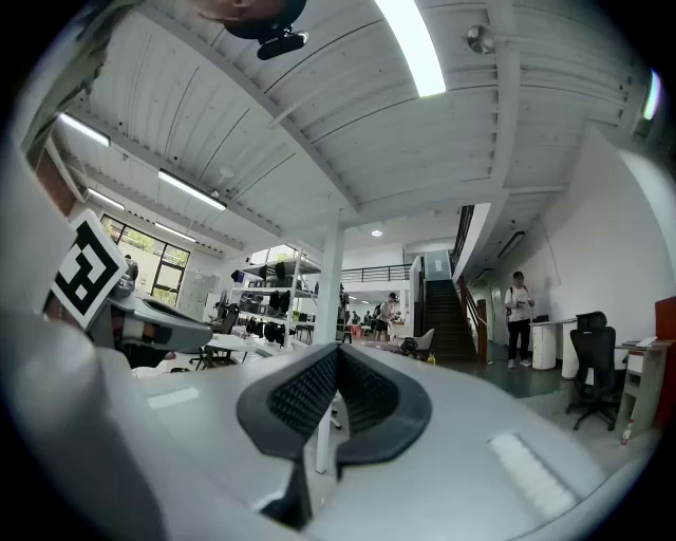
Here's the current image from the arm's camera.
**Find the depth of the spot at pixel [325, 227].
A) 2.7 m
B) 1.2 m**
A

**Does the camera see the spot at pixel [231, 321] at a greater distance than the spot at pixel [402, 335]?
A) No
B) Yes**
A

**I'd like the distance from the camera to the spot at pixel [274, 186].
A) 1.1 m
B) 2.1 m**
B

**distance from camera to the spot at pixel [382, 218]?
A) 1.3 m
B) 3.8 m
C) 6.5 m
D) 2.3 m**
D

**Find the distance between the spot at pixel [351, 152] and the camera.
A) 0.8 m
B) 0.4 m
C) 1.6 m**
C

